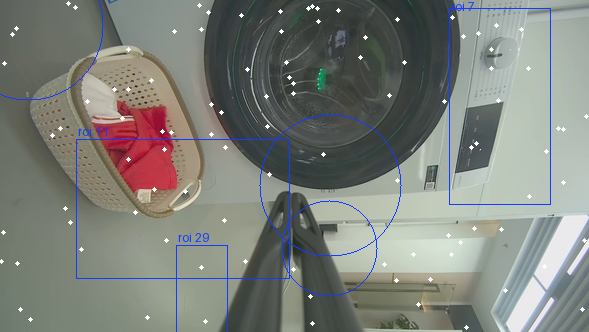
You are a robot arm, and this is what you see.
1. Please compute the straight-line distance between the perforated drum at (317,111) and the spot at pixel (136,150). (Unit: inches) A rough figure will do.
14 inches
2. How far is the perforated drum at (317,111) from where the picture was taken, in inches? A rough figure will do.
19 inches
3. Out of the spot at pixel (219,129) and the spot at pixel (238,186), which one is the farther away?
The spot at pixel (238,186)
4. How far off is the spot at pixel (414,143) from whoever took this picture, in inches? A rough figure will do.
18 inches
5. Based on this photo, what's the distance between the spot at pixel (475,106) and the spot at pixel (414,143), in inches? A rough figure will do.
7 inches
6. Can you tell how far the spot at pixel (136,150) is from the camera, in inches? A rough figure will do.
15 inches
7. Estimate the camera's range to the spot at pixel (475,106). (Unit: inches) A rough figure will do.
19 inches
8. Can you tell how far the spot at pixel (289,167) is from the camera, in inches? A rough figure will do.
19 inches
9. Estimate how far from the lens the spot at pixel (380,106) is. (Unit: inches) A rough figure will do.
18 inches
